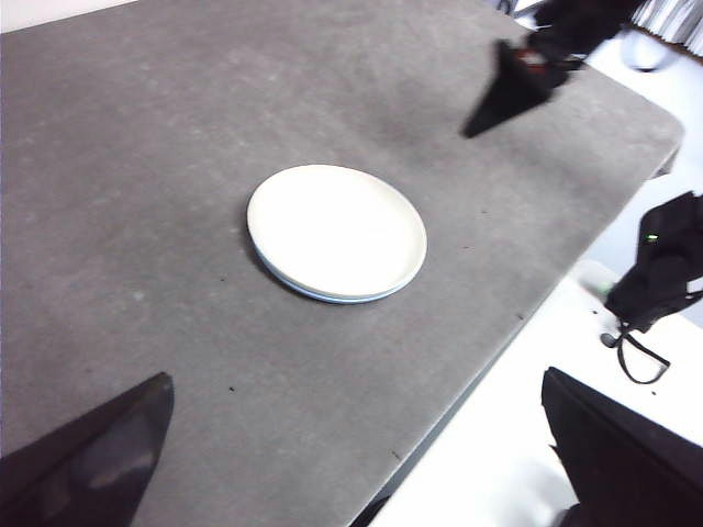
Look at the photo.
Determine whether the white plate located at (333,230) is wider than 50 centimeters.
No
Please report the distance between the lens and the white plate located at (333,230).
579 millimeters
